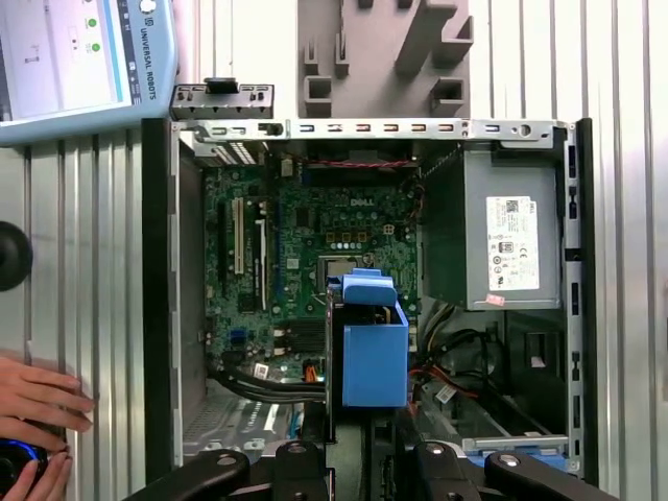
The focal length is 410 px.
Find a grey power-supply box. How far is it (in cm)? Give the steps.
Location: (493, 223)
Opposite edges: (491, 147), (491, 308)
Apparent span = 308 - 147 = 161 px
Physical span ≈ 13.3 cm
Distance = focal length * physical span / apparent span = 410 * 13.3 / 161 = 33.9 cm
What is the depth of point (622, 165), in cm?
50.8
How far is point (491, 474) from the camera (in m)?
0.10
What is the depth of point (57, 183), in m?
0.48
